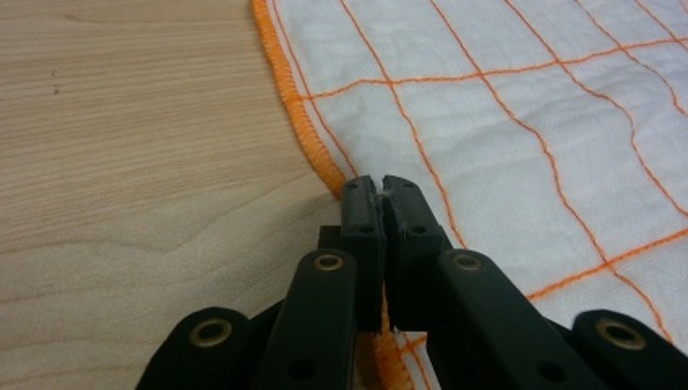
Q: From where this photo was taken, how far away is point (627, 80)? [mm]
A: approximately 175 millimeters
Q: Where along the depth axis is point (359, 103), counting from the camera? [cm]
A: approximately 14.1 centimeters
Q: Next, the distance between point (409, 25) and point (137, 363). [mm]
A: approximately 172 millimeters
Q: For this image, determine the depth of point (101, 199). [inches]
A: approximately 4.2 inches
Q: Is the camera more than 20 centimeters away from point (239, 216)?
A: no
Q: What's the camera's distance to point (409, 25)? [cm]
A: approximately 17.1 centimeters
